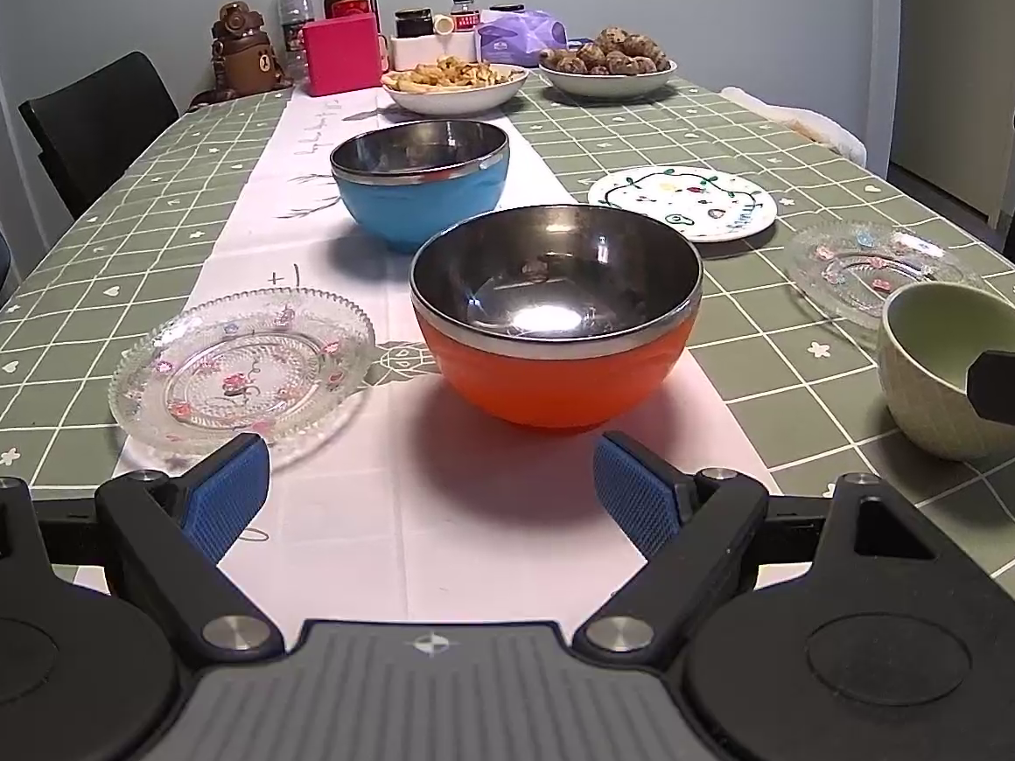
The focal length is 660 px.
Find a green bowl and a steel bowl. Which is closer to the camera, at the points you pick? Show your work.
Green bowl: pixel (934, 329), depth ≈ 25.5 cm
Steel bowl: pixel (556, 317), depth ≈ 31.8 cm
Compare the depths: 25.5 < 31.8
Answer: green bowl
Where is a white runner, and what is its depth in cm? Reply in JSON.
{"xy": [434, 511], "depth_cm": 25.3}
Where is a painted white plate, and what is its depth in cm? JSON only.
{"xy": [706, 206], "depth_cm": 47.4}
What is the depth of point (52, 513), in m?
0.09
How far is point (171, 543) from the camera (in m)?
0.08
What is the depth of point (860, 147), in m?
1.08
